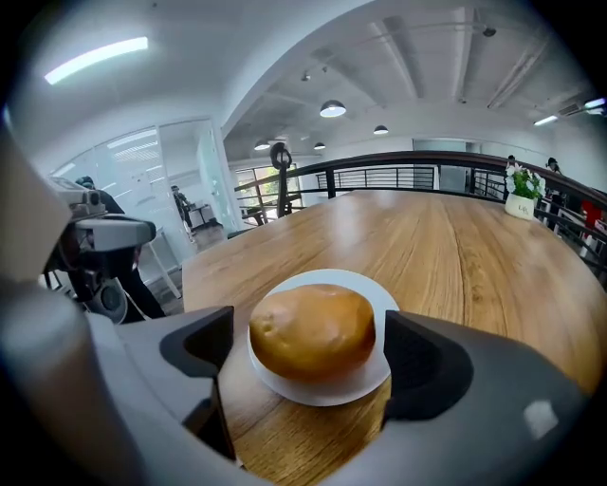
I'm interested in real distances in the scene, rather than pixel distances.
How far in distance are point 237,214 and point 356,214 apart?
2.671 meters

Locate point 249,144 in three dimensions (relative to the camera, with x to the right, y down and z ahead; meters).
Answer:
(-2.116, -3.668, 4.740)

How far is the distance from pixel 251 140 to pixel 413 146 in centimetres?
610.4

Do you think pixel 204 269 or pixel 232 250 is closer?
pixel 204 269

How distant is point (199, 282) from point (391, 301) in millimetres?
313

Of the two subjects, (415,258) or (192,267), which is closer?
(415,258)

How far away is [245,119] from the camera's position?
12.541ft

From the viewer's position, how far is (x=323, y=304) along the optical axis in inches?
2.91

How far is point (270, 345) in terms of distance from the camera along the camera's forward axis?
0.071 m

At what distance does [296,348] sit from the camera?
0.232 feet

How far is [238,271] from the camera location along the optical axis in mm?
250

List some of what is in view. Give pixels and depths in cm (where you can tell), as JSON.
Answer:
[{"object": "round golden bun", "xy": [312, 327]}, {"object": "white plate", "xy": [377, 296], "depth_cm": 14.1}]

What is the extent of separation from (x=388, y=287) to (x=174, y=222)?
3.119 m

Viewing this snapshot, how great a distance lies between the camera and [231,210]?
8.325ft

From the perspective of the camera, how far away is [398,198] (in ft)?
1.780

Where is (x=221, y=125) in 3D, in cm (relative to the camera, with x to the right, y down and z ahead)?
(-153.1, -209.6, 199.4)

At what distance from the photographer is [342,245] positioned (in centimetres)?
27.7

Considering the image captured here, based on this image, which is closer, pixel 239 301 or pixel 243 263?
pixel 239 301
